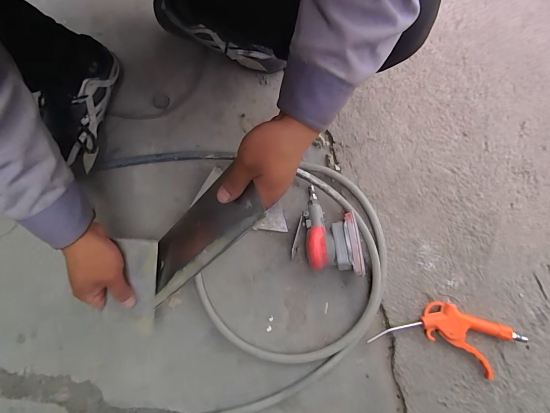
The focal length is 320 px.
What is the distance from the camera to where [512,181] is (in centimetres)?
58.9

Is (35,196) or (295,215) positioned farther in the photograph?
(295,215)

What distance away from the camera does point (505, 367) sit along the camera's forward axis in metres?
0.520

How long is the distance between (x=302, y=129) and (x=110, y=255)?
0.314 m

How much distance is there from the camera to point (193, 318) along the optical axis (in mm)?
538

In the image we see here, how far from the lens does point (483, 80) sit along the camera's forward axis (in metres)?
0.627

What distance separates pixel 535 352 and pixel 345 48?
0.582 meters

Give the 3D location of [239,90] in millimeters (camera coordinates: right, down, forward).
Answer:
(-70, -231, 632)

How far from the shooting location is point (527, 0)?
677mm

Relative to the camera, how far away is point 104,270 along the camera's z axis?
16.68 inches

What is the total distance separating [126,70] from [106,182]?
0.762 feet

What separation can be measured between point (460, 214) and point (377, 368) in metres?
0.310

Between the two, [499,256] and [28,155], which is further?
[499,256]

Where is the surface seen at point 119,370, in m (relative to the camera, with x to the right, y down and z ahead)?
(-0.253, 0.267, 0.515)

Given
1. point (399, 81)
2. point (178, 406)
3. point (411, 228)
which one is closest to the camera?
point (178, 406)

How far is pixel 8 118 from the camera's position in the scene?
33.0 cm

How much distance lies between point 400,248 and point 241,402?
37.3cm

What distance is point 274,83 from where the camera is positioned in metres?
0.640

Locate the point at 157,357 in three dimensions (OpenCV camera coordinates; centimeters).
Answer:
(-19.5, 25.0, 52.3)

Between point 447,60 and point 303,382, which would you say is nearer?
point 303,382

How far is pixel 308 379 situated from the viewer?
519 millimetres

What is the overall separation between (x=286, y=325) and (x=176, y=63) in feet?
1.782

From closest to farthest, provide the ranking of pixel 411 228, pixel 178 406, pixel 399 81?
1. pixel 178 406
2. pixel 411 228
3. pixel 399 81
